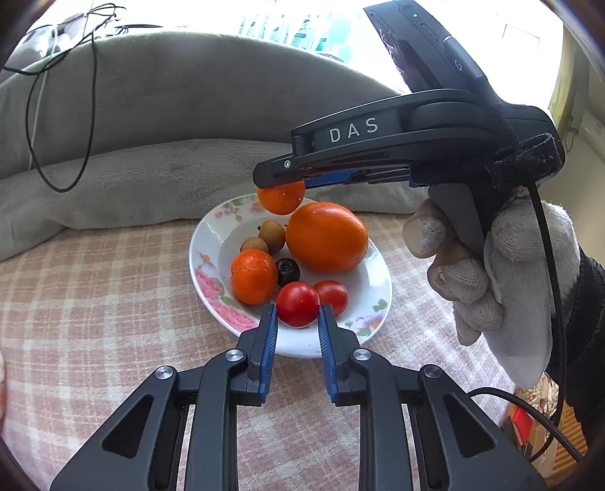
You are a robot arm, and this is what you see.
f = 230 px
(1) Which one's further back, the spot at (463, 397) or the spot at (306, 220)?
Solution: The spot at (306, 220).
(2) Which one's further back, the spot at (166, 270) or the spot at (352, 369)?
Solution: The spot at (166, 270).
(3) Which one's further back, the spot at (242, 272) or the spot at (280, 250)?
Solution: The spot at (280, 250).
